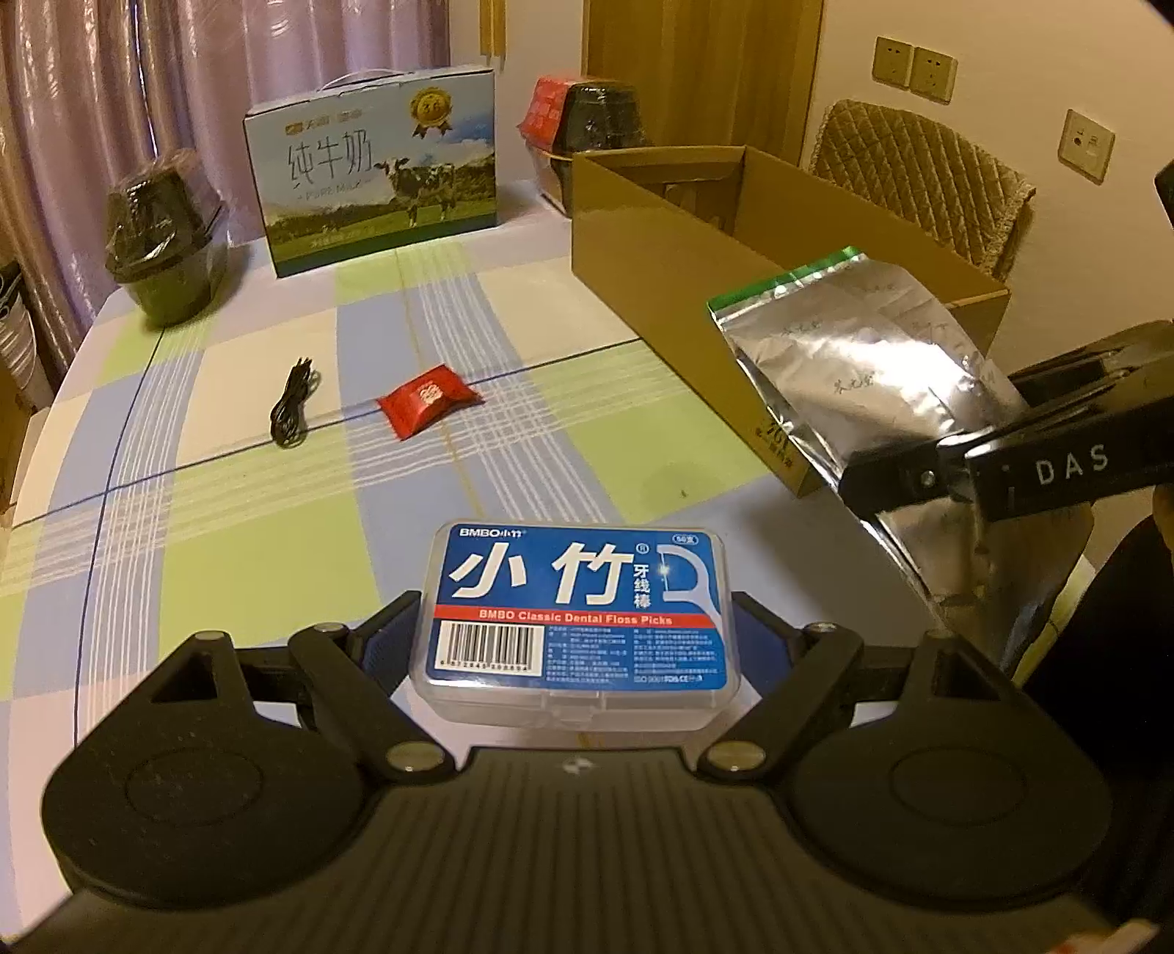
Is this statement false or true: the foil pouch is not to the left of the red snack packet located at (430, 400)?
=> true
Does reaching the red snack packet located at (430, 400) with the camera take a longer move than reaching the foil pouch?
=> yes
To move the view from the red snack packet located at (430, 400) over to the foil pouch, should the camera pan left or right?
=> right
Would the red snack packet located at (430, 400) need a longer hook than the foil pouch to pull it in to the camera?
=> yes
